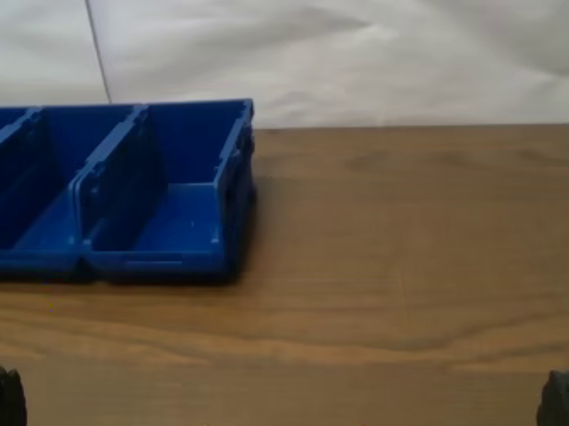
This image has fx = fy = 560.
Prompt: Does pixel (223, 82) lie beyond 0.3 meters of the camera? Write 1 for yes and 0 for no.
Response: 1

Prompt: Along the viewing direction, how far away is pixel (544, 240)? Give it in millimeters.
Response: 417 millimeters.

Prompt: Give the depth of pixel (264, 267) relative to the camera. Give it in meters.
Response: 0.408 meters.

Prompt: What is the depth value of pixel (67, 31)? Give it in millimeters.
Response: 573 millimeters.

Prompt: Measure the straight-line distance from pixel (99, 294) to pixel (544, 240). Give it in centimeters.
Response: 32.8 centimeters.

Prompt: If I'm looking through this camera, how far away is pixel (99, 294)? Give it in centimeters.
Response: 39.1 centimeters.

